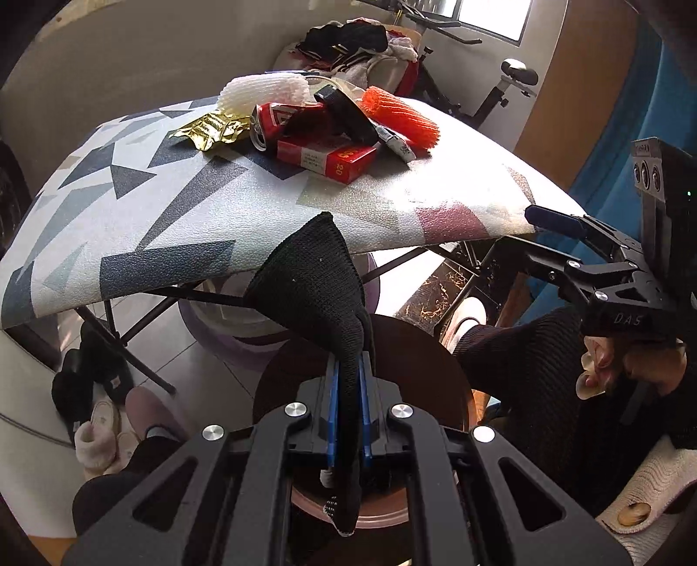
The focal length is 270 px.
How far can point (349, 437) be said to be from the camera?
3.89 inches

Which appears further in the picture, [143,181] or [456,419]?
[456,419]

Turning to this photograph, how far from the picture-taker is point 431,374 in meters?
0.337

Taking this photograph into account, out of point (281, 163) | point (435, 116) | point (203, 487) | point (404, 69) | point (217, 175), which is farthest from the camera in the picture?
point (404, 69)

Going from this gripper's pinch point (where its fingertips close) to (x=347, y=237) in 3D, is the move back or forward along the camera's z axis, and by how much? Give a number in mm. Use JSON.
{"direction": "forward", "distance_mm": 69}

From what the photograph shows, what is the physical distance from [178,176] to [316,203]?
15.4cm

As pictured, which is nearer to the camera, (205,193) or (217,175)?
(205,193)

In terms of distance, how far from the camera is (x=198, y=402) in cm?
52.0

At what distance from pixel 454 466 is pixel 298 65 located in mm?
1403

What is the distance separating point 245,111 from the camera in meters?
0.263

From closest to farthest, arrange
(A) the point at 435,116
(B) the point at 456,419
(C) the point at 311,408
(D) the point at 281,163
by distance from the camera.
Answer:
(C) the point at 311,408
(D) the point at 281,163
(B) the point at 456,419
(A) the point at 435,116

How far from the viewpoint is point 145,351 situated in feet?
1.840

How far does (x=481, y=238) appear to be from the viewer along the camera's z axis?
0.247 meters

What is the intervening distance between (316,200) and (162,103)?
3.841ft

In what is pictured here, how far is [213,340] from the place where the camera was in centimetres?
44.5

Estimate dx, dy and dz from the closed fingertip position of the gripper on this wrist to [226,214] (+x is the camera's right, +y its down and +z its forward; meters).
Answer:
(-0.094, -0.093, 0.060)

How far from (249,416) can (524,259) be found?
0.595 meters

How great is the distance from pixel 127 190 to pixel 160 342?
0.535 meters

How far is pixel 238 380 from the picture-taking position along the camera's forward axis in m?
0.577

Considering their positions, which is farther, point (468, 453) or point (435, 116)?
point (435, 116)

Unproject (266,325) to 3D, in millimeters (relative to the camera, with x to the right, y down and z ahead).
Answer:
(-138, 62, 445)

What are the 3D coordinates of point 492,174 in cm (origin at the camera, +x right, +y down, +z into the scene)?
(22.1, -17.4, 33.6)

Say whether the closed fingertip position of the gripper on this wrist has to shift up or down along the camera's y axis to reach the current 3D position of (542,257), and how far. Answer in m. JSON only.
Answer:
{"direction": "up", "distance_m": 0.052}

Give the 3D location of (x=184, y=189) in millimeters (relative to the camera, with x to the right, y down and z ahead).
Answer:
(-152, -94, 206)

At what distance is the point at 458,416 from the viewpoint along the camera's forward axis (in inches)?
11.43

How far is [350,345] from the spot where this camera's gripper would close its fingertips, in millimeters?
17

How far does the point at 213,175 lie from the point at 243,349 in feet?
1.138
